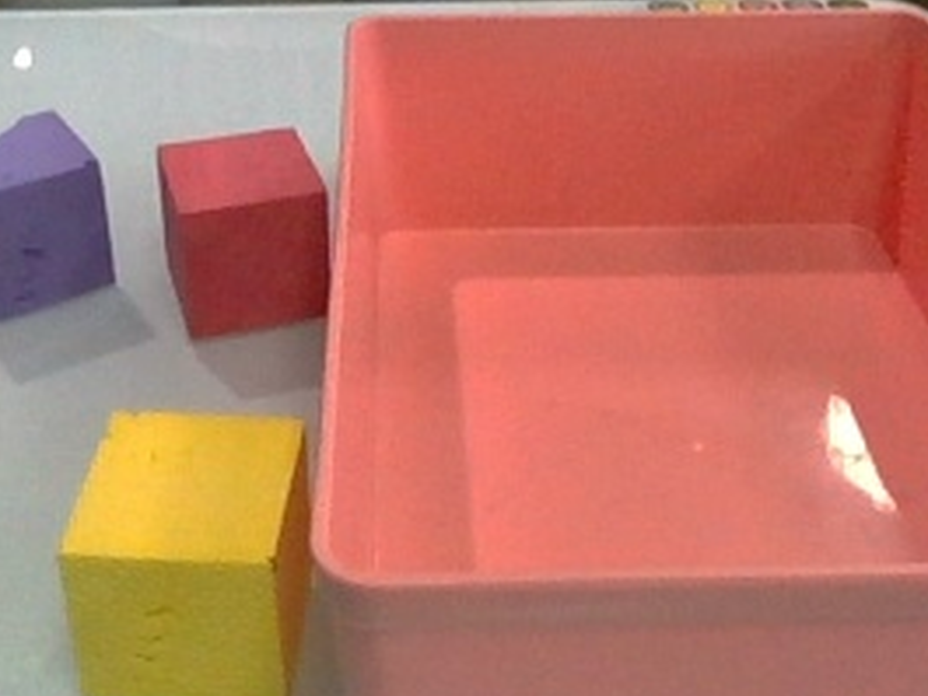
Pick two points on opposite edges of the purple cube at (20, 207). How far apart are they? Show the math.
Physical size ~ 7.5 cm
Edge pixels: (2, 133), (45, 306)
Size in the image = sqrt((45 - 2)**2 + (306 - 133)**2) = 178 px
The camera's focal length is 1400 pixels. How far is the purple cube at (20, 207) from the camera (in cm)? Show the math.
Distance = focal length * physical size / size in the image = 1400 * 7.5 / 178 = 59.0 cm
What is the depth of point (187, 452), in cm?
41.2
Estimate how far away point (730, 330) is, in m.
0.568
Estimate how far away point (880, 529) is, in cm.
47.0
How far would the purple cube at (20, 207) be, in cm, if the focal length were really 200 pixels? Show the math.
Distance = focal length * physical size / size in the image = 200 * 7.5 / 178 = 8.4 cm
